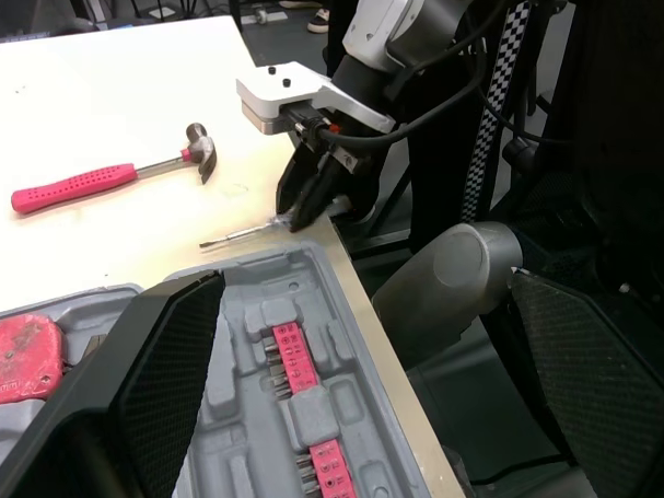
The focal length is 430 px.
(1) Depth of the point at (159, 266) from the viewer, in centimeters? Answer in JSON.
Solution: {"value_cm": 33.0}
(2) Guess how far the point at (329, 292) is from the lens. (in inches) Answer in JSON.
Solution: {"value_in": 11.7}
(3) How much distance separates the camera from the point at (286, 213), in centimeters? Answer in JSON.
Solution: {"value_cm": 35.6}
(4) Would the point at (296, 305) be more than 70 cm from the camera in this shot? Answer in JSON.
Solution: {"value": false}
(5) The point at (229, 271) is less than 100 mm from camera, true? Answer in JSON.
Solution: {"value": false}
